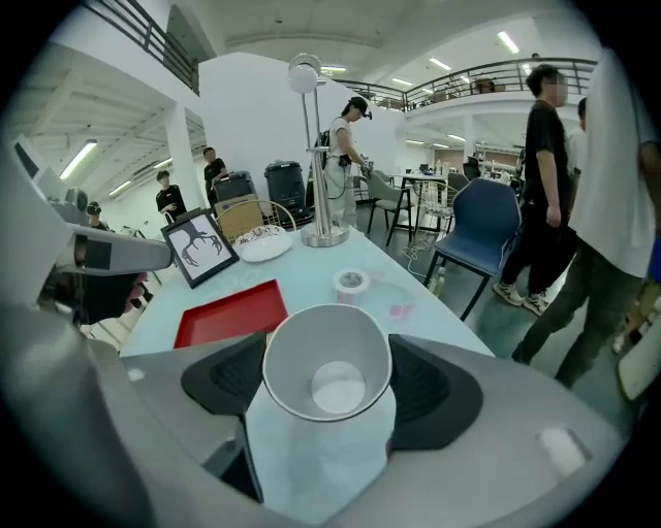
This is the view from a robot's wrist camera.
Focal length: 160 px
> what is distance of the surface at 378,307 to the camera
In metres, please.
0.226
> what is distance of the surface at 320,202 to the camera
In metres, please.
0.405
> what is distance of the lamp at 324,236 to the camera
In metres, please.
0.415
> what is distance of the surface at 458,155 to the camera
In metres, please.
2.929
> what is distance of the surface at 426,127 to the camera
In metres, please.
3.092
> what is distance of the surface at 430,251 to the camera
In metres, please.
1.575
